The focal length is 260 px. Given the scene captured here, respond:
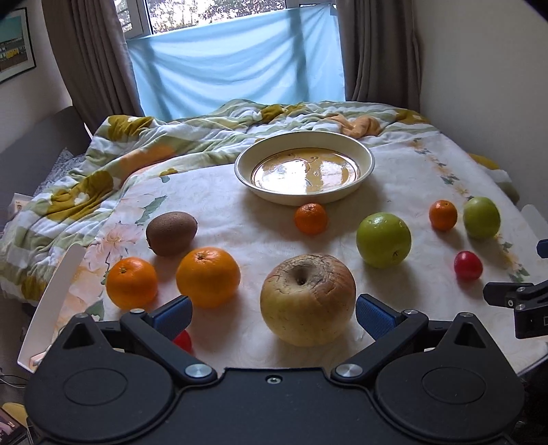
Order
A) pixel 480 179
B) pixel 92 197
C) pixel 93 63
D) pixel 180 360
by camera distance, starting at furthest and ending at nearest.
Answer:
pixel 93 63 > pixel 92 197 > pixel 480 179 > pixel 180 360

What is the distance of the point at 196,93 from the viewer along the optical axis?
1.367 metres

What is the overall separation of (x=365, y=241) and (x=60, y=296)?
0.366 meters

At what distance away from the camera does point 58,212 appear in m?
0.707

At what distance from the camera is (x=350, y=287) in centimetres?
16.7

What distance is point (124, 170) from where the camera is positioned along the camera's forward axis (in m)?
0.849

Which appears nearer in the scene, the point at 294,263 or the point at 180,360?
the point at 180,360

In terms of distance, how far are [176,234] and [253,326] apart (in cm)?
13.5

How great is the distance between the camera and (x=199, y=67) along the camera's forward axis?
1253 millimetres

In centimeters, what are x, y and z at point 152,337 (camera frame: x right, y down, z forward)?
(-4.1, 3.3, 7.4)

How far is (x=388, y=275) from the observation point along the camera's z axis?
0.748ft

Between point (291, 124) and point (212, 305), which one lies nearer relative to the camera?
point (212, 305)

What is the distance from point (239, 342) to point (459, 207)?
1.053 ft

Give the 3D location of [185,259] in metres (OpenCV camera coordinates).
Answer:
(-0.079, 0.018, 0.218)

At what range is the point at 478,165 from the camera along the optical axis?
0.326m

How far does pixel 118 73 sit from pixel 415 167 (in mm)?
1581

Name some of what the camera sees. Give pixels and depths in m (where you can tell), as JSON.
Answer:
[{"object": "cream bowl", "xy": [363, 156], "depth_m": 0.349}, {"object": "big yellow apple", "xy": [308, 299], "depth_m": 0.157}, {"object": "rumpled floral quilt", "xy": [113, 160]}, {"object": "kiwi", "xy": [171, 233], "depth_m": 0.269}, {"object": "window", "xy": [236, 13]}]

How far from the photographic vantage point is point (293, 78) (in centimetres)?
133.3
